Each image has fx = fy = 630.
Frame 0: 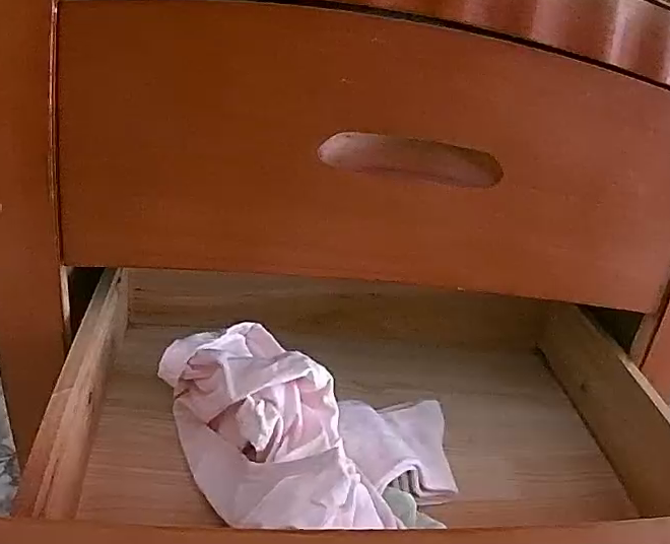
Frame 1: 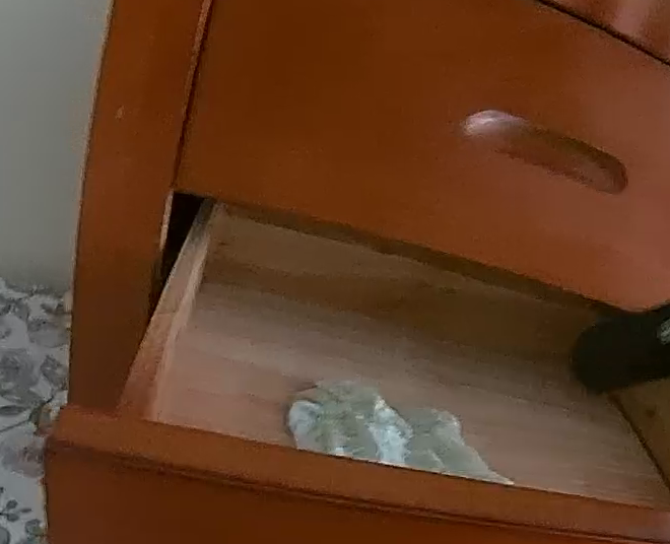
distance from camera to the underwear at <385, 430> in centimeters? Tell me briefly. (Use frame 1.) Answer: Somewhere near 31.3cm.
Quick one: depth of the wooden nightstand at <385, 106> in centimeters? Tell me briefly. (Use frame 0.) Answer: Roughly 31.0cm.
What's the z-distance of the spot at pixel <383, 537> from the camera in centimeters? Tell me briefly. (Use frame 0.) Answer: About 18.4cm from the camera.
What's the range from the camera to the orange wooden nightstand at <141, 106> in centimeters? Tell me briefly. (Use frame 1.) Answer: Around 29.0cm.
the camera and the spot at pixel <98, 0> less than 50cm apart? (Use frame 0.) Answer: yes
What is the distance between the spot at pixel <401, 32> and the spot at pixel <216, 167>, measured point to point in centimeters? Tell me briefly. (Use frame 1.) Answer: It's about 11.4cm.
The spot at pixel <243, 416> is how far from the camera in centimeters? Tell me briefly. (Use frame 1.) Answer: 32.0cm, roughly.
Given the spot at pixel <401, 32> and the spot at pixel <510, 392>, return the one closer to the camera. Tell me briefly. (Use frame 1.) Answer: The spot at pixel <401, 32>.
